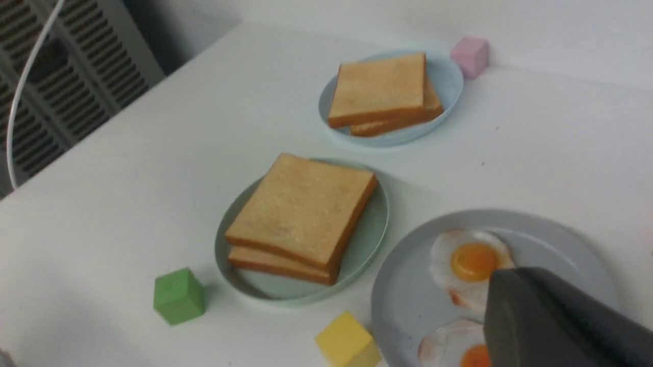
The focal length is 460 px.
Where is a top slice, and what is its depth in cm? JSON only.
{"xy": [379, 87], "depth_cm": 57.2}
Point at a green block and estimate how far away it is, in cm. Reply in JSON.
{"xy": [177, 287], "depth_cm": 43.8}
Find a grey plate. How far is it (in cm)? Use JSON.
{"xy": [413, 307], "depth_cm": 39.6}
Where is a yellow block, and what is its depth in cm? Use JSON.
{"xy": [345, 342], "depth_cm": 35.6}
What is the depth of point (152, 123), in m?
0.730
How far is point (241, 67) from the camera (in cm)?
78.1
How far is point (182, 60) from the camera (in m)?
1.194
